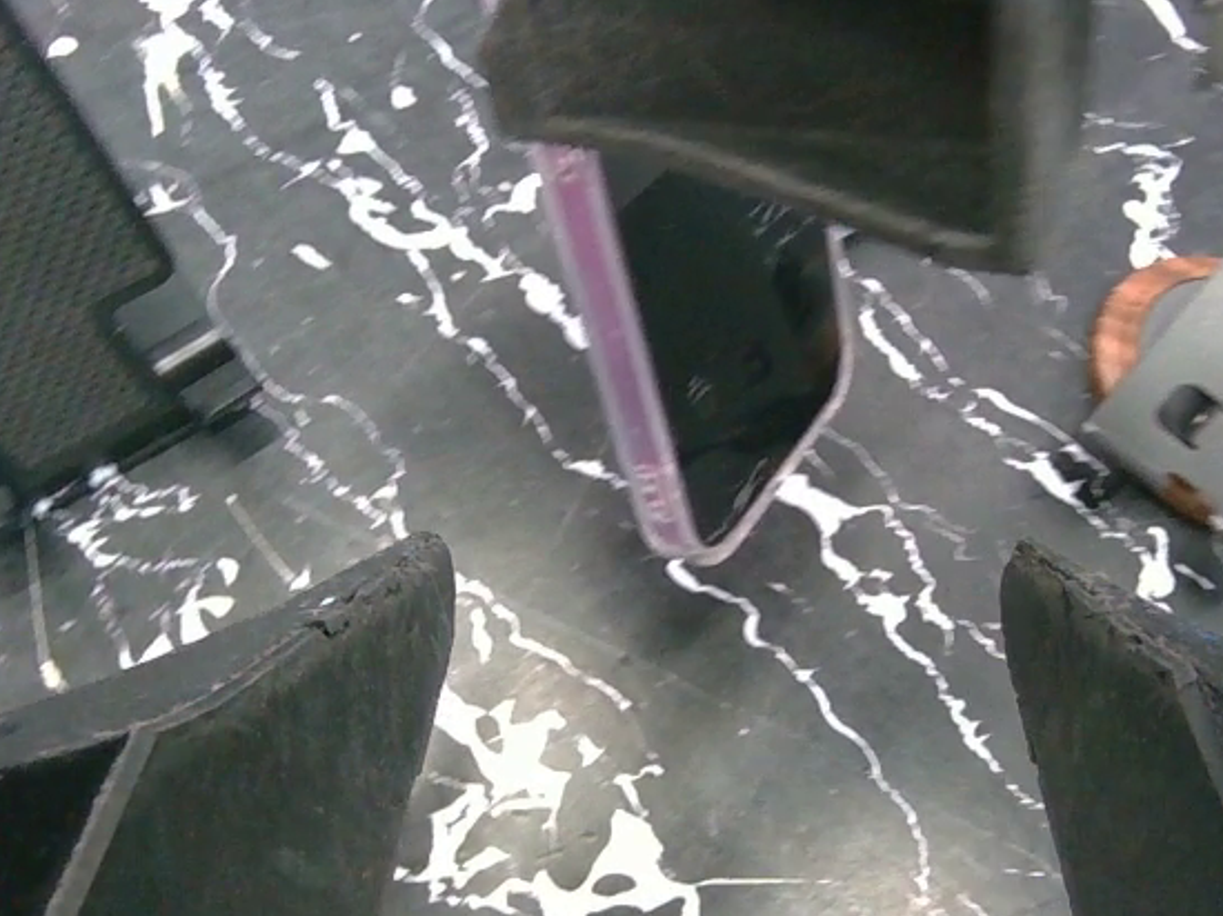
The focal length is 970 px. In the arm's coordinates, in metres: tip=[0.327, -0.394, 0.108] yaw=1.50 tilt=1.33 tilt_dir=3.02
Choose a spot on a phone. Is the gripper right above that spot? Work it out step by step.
Phone: at (701, 263)
Spot straight below the gripper: (648, 678)
Offset right in the image ~ -0.006 m, ignoring height (the point only appears right of the landing spot because of the viewpoint)
Offset up in the image ~ 0.047 m
Image right, in the arm's axes = (cos(yaw), sin(yaw)) = (cos(1.50), sin(1.50)) = (0.071, 0.997)
Image up, in the arm's axes = (-sin(yaw), cos(yaw)) = (-0.997, 0.071)
Move = offset right * image right + offset up * image up = -0.006 * (0.071, 0.997) + 0.047 * (-0.997, 0.071) = (-0.047, -0.003) m
Goal = tip + move = (0.327, -0.394) + (-0.047, -0.003) = (0.280, -0.397) m
Length of the move = sqrt((-0.047)**2 + (-0.003)**2) = 0.047 m
Lined up (within 0.02 m)? 0.047 >= 0.02, so no
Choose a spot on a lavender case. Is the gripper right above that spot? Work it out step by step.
Lavender case: at (579, 203)
Spot straight below the gripper: (648, 678)
Offset right in the image ~ -0.027 m
Offset up in the image ~ 0.039 m
Image right, in the arm's axes = (cos(yaw), sin(yaw)) = (cos(1.50), sin(1.50)) = (0.071, 0.997)
Image up, in the arm's axes = (-sin(yaw), cos(yaw)) = (-0.997, 0.071)
Move = offset right * image right + offset up * image up = -0.027 * (0.071, 0.997) + 0.039 * (-0.997, 0.071) = (-0.041, -0.024) m
Goal = tip + move = (0.327, -0.394) + (-0.041, -0.024) = (0.286, -0.418) m
Length of the move = sqrt((-0.041)**2 + (-0.024)**2) = 0.048 m
Lined up (within 0.02 m)? 0.048 >= 0.02, so no
